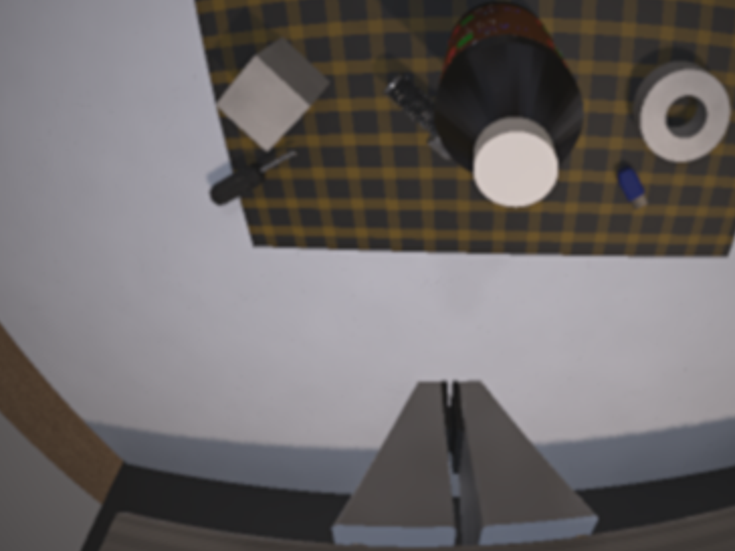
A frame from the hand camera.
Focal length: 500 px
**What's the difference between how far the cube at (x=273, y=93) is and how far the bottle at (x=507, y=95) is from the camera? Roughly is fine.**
12 cm

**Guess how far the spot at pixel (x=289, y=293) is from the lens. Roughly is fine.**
47 cm

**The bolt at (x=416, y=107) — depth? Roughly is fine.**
31 cm

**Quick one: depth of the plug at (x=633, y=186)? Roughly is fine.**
32 cm

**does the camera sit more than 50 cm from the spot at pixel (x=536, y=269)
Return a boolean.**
false

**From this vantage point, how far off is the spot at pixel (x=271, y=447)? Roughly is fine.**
69 cm

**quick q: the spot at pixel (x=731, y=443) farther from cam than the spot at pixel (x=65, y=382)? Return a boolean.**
false

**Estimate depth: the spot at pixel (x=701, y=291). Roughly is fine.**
38 cm

